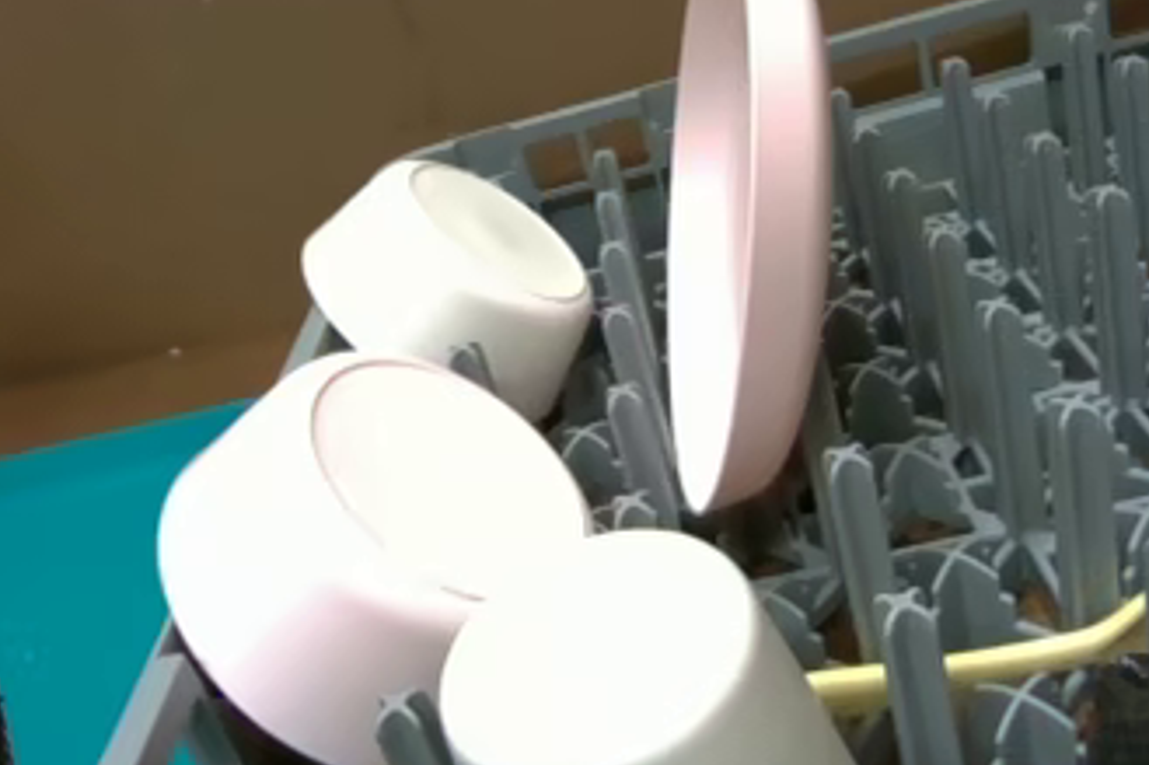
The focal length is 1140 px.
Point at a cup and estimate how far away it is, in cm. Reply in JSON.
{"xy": [378, 497], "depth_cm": 27.6}
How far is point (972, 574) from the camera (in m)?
0.313
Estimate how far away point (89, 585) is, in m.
0.492
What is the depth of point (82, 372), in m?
0.728
